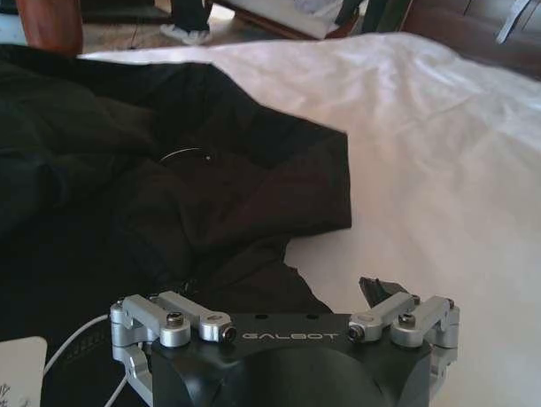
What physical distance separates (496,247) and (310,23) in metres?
2.864

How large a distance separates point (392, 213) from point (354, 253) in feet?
0.264

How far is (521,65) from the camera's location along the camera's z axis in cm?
222.1

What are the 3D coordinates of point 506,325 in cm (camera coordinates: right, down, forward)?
(17.6, 9.1, 26.1)

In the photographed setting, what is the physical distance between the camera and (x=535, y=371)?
0.771 feet

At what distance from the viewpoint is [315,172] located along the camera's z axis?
0.268 meters

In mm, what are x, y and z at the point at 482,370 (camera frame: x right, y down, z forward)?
(139, 110, 229)

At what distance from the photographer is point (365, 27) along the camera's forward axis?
2.410m

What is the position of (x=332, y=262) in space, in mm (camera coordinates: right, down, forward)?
(49, 47, 277)

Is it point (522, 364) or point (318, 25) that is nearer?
point (522, 364)

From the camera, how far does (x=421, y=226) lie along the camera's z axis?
336mm

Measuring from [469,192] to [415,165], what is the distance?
67 millimetres

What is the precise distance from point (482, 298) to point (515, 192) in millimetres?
221

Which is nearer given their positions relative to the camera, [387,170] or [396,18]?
[387,170]

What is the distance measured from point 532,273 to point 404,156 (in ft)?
0.620

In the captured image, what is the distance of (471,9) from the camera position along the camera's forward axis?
7.504 ft

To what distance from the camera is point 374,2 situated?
2.317 meters

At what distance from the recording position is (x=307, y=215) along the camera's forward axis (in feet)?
0.808

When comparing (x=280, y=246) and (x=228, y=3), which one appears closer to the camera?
(x=280, y=246)

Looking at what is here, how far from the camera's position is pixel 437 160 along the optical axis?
1.494 feet

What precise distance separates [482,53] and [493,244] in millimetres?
2551

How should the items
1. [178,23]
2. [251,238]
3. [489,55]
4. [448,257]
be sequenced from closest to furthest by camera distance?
[251,238] → [448,257] → [489,55] → [178,23]

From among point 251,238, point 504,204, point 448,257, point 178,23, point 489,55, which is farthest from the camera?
point 178,23
